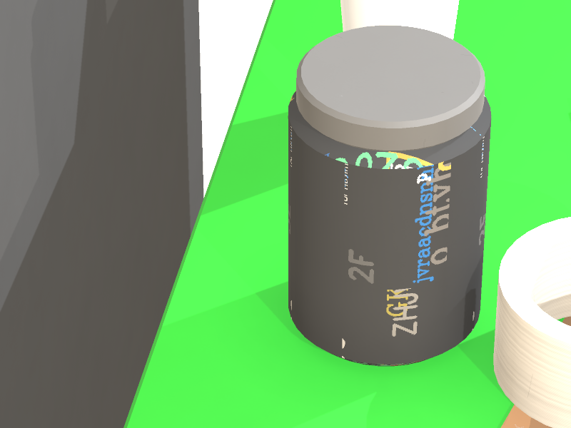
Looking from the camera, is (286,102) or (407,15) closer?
(407,15)

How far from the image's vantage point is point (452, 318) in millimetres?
1056

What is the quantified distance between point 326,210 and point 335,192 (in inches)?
0.49

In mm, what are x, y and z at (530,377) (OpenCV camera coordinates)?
(104, 69, 1024)

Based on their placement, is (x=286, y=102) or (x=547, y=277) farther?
(x=286, y=102)

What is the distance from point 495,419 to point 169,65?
68.1cm

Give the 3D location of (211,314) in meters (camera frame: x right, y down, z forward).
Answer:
(-0.034, 0.046, 1.095)

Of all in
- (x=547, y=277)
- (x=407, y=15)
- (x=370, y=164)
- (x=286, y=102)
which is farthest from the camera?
(x=286, y=102)

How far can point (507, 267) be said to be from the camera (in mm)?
1042

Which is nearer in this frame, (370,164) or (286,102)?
(370,164)

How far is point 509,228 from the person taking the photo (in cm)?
114.9

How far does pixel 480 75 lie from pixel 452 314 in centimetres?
10.9

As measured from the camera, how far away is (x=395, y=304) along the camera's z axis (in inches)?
40.84

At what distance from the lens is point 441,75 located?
40.03 inches

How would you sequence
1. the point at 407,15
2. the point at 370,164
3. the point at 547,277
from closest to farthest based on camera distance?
the point at 370,164 → the point at 547,277 → the point at 407,15

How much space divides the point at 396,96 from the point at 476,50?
0.928 ft

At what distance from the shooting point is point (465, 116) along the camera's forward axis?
1.001 metres

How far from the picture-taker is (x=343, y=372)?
1.062 metres

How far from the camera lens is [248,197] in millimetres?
1170

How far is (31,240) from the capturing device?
1.330m

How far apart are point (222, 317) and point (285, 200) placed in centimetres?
9.6

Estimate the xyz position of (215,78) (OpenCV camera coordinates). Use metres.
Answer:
(-0.079, -0.154, 2.755)
